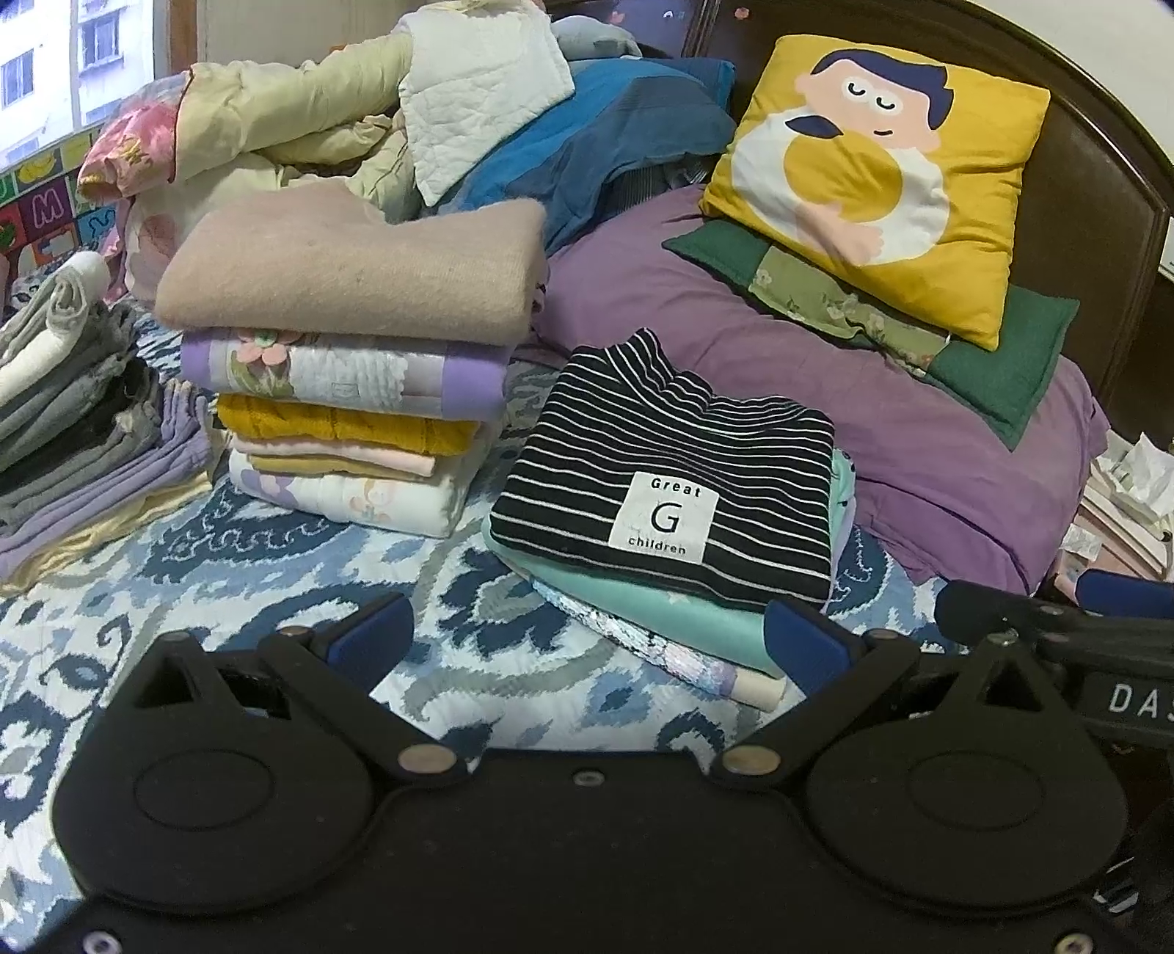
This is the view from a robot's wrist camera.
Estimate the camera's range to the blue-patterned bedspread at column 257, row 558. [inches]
13.5
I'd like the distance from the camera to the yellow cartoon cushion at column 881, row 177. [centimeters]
42.6
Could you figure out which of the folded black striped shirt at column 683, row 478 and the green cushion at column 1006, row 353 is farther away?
green cushion
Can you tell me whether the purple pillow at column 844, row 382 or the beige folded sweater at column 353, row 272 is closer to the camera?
beige folded sweater
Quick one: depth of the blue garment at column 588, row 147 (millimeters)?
540
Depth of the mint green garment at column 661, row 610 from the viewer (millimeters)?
280
